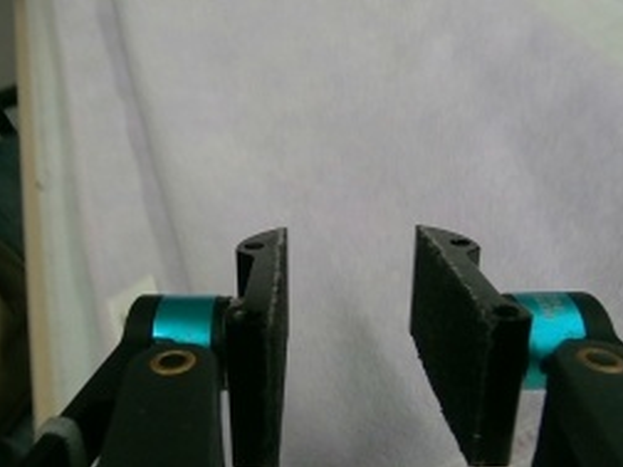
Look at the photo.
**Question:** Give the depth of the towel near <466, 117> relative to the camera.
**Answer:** Roughly 0.214 meters.

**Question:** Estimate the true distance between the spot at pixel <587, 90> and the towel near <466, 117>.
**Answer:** Roughly 0.048 meters.

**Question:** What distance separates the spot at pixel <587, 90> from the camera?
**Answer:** Roughly 0.213 meters.

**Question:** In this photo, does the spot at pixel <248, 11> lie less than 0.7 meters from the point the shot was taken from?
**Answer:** Yes.

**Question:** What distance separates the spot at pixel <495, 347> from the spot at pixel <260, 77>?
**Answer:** Roughly 0.196 meters.

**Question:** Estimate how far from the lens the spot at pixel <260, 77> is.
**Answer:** Roughly 0.243 meters.

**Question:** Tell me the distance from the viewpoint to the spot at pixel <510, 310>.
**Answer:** Roughly 0.076 meters.

